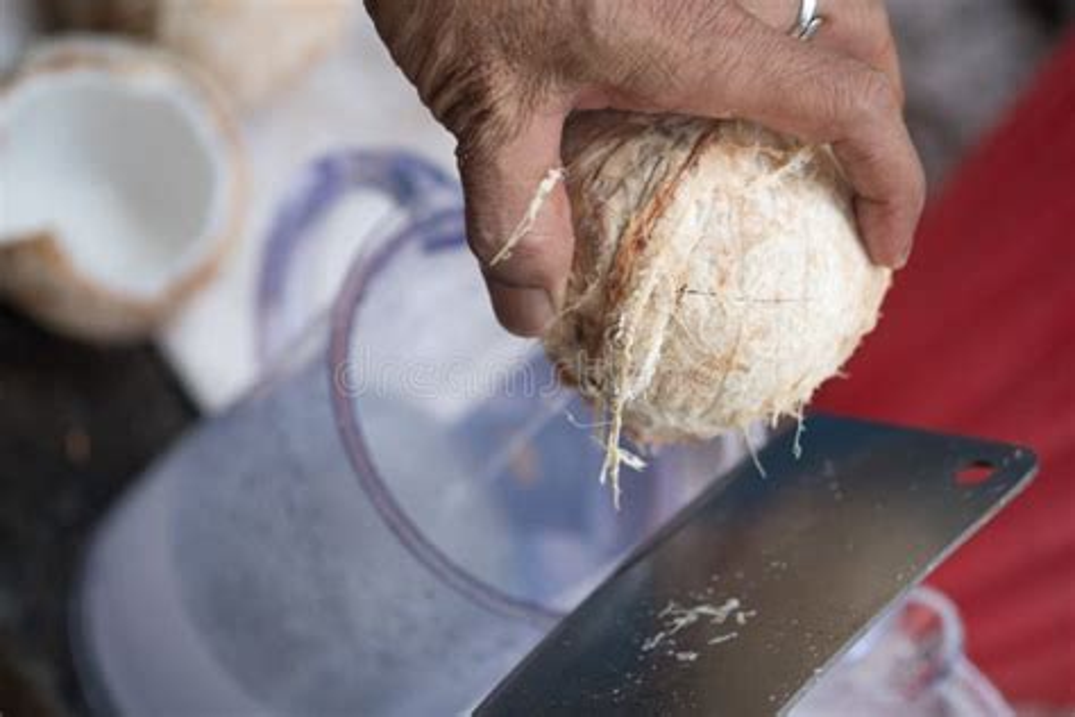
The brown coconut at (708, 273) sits 67 cm from the camera.
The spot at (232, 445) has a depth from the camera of 88 cm.
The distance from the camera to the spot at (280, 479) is 85 cm.
